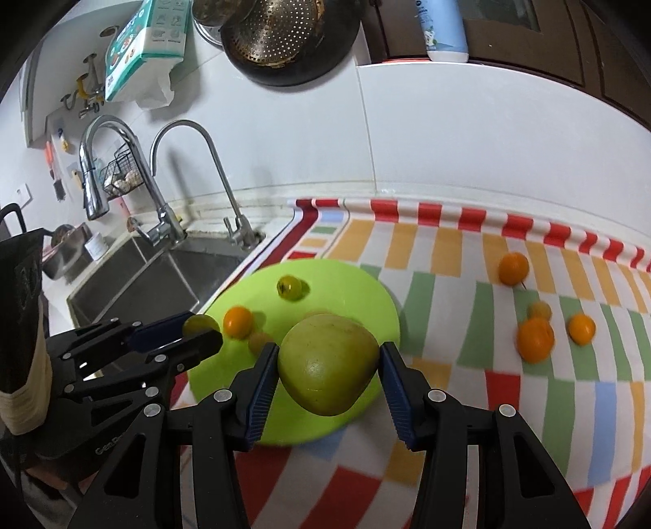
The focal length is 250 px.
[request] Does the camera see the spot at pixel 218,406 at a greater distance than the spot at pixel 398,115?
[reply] No.
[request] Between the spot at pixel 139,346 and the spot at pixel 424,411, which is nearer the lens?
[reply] spot at pixel 424,411
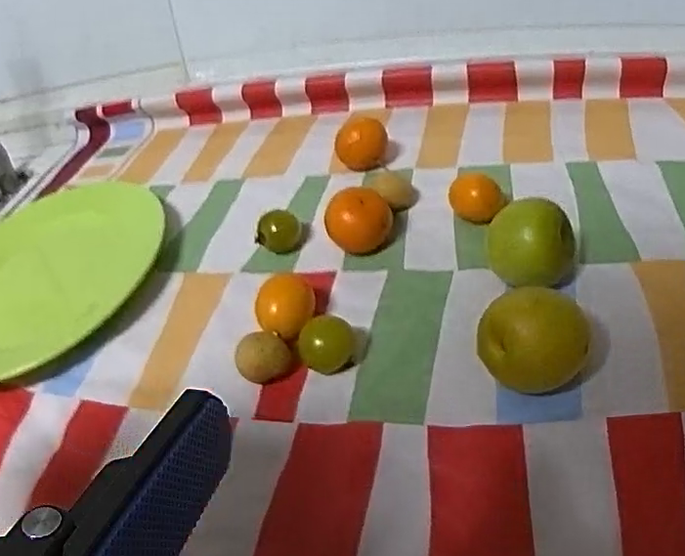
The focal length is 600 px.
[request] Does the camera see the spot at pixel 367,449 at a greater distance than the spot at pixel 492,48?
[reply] No.
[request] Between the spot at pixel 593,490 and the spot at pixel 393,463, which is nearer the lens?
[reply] spot at pixel 593,490
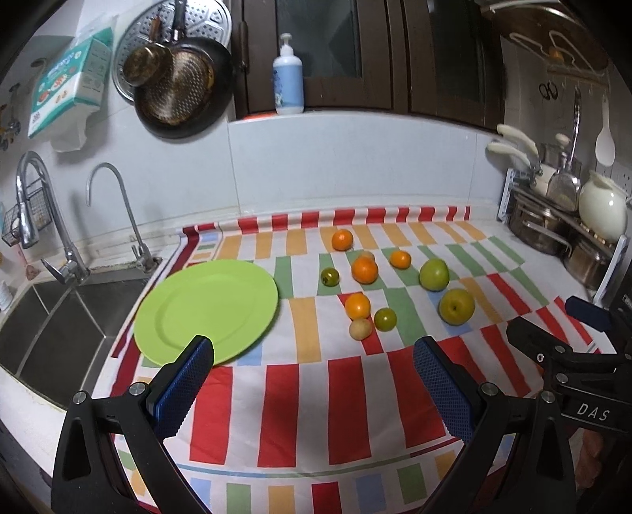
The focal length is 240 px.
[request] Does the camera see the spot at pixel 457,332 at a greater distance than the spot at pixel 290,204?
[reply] No.
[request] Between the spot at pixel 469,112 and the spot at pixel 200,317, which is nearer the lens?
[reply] spot at pixel 200,317
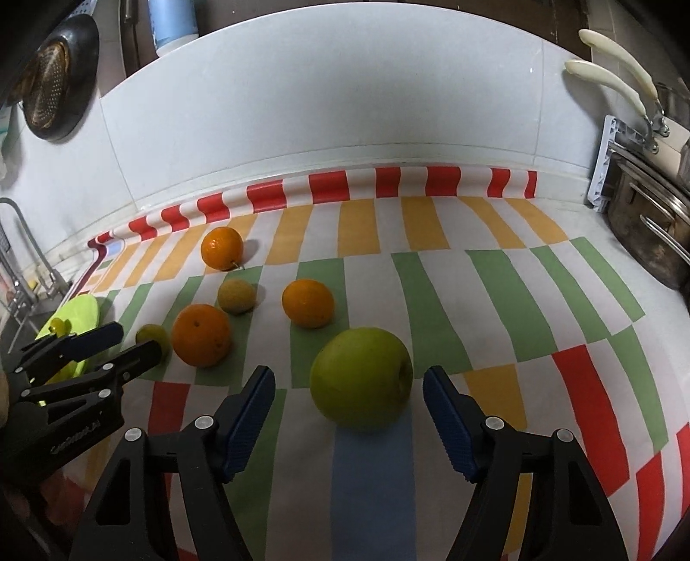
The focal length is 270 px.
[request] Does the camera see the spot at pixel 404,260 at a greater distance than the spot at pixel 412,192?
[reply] No.
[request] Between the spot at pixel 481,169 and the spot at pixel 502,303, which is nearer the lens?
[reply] spot at pixel 502,303
